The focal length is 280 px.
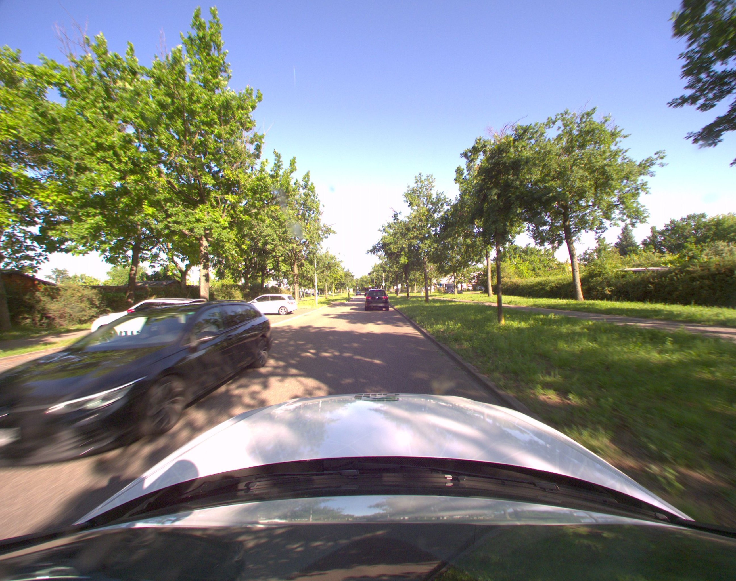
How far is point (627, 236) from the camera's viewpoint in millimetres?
69413

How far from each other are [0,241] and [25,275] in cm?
331

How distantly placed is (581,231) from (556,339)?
13344 mm

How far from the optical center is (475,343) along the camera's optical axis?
6494 mm

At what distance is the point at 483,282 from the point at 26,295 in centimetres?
5019

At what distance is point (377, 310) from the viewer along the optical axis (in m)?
21.3

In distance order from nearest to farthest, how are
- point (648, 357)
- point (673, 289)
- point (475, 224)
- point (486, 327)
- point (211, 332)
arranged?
1. point (211, 332)
2. point (648, 357)
3. point (486, 327)
4. point (475, 224)
5. point (673, 289)

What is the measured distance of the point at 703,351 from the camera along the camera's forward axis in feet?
15.7

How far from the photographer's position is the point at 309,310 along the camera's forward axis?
85.3 feet

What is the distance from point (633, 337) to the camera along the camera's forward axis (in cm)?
611

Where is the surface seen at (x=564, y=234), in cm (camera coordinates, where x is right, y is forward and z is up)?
(1188, 1712, 334)

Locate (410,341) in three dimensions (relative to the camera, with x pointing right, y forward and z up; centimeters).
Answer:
(111, 813, -154)

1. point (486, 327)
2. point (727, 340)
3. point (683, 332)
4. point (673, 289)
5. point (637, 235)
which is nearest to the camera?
point (727, 340)

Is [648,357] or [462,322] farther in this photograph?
[462,322]

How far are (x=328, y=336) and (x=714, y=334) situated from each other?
30.9 feet

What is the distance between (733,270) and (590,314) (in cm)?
893

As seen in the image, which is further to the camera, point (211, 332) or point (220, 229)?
point (220, 229)

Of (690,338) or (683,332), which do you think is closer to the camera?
(690,338)

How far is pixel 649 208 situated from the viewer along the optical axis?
1416 centimetres

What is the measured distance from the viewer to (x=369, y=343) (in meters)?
8.02

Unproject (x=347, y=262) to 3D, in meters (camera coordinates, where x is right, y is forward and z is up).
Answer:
(-4.55, 49.87, 4.74)

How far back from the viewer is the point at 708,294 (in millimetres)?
13188

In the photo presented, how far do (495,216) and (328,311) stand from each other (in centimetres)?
1716
